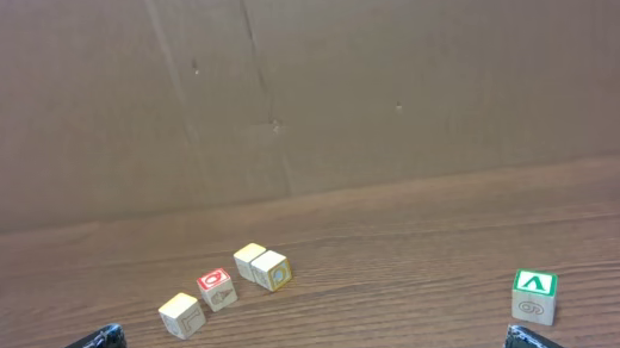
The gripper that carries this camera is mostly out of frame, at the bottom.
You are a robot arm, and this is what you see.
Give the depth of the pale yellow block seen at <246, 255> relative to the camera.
0.454m

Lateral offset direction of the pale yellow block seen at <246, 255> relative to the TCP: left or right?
Left

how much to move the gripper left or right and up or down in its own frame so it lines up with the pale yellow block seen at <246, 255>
Left 0.080m and down 0.172m

